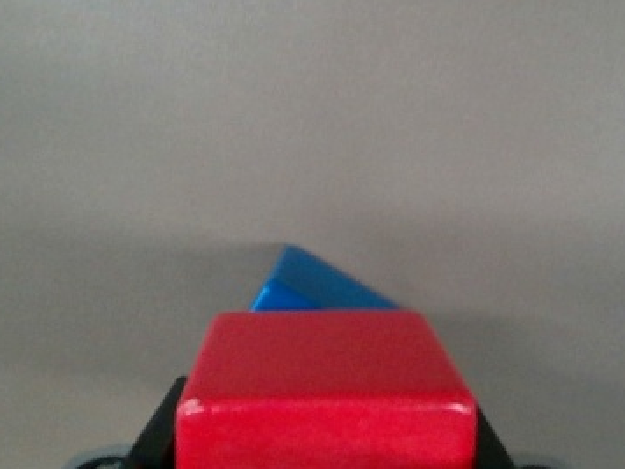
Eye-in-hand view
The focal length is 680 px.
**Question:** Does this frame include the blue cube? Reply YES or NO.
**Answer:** YES

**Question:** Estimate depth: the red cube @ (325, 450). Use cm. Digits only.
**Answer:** 13.1

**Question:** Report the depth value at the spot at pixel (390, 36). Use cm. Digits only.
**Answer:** 21.5

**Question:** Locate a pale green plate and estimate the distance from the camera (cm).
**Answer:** No pale green plate in this image

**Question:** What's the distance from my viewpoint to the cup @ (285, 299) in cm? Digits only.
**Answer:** Not in the image

